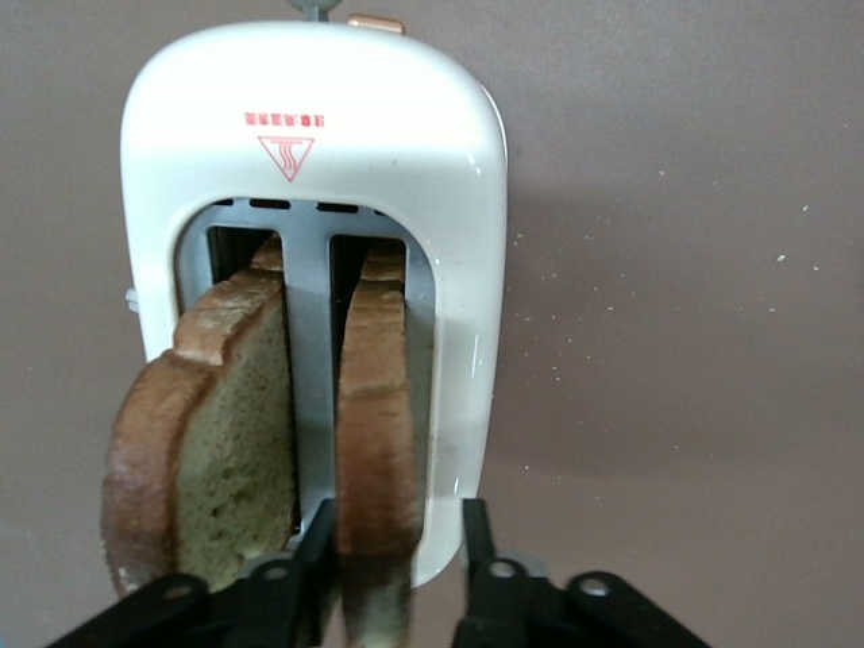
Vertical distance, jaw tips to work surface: 19.4 centimeters.
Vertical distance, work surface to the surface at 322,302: 15.6 centimeters.
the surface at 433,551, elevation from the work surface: 16.1 centimeters.
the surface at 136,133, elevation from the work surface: 16.1 centimeters.
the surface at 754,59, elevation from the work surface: 0.0 centimeters.
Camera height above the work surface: 32.2 centimeters.
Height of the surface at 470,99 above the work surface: 15.2 centimeters.
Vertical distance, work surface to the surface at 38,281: 0.0 centimeters.
